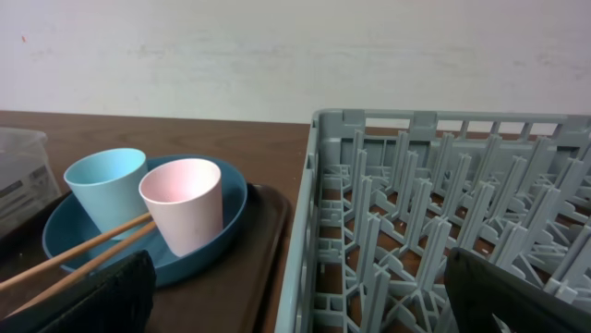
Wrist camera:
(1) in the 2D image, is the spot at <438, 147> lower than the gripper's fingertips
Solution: No.
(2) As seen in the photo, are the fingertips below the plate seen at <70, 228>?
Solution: Yes.
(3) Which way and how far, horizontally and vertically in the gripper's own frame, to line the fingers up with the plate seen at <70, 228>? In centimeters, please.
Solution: Move 23.2 cm to the left and 11.6 cm down.
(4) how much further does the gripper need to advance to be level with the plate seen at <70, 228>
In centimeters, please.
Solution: 18.0 cm more.
